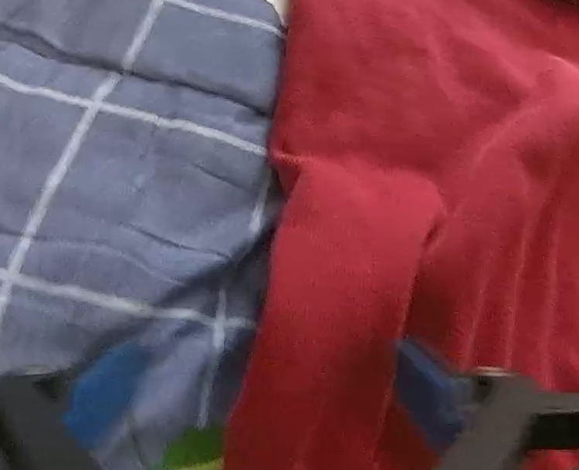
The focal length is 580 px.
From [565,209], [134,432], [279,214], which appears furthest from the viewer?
[565,209]

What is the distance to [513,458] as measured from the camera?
7.5cm

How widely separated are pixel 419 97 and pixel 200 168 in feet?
0.34

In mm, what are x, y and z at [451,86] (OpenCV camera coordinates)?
(75, -68, 253)

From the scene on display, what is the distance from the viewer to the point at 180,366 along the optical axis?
16.7 cm

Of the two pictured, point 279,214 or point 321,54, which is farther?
point 321,54

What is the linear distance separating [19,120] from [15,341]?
0.243 ft

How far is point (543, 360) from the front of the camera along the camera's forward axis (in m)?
0.22

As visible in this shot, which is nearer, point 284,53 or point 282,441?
point 282,441

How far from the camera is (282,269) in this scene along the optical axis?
180 mm

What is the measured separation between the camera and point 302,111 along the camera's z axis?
0.697ft

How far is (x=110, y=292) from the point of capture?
16.5cm

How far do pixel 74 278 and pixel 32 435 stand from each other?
0.301 feet

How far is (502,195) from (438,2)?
0.397ft

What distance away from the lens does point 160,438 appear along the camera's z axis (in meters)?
0.15

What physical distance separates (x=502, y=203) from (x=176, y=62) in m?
0.14

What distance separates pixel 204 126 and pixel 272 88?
0.04m

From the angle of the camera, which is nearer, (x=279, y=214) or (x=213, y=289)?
(x=213, y=289)

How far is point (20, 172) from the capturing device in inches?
6.57

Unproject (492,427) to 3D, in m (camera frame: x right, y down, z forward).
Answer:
(0.031, 0.030, 0.081)

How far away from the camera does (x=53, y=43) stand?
0.19 metres

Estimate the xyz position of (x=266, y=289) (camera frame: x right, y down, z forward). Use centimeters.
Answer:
(-0.8, 1.8, 19.1)

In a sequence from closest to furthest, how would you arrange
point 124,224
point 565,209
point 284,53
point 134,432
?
point 134,432, point 124,224, point 284,53, point 565,209
